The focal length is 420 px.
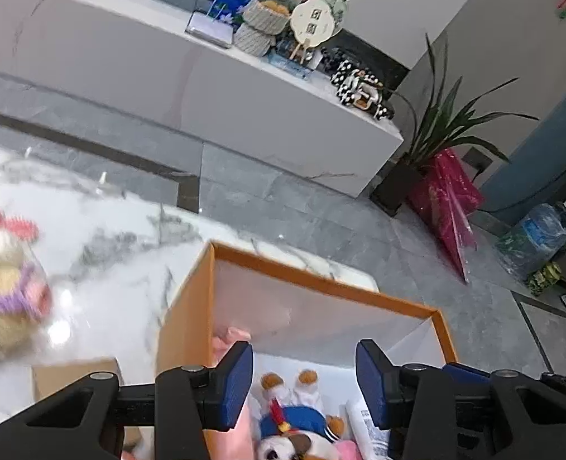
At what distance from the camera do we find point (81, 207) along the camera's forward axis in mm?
370

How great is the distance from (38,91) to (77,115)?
17.0cm

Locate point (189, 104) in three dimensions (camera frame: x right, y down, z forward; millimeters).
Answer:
(-290, -386, 1224)

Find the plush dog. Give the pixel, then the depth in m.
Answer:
(300, 424), 0.273 m

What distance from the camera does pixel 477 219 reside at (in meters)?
2.083

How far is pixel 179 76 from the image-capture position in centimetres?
115.7

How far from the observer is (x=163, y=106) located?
121.6 centimetres

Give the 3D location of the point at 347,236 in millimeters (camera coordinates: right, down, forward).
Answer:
(212, 21, 1363)

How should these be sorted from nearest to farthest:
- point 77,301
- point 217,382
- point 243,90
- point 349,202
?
point 217,382 < point 77,301 < point 243,90 < point 349,202

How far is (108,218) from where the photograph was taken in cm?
38.0

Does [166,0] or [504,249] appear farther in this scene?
[504,249]

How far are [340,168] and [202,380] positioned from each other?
1.400 metres

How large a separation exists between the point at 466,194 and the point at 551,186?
2.227ft

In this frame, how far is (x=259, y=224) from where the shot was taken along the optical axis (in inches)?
46.20

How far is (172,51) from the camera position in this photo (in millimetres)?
1095

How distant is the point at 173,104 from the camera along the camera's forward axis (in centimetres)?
121.9

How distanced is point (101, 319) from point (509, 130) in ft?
6.322

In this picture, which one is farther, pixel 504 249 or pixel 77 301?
pixel 504 249
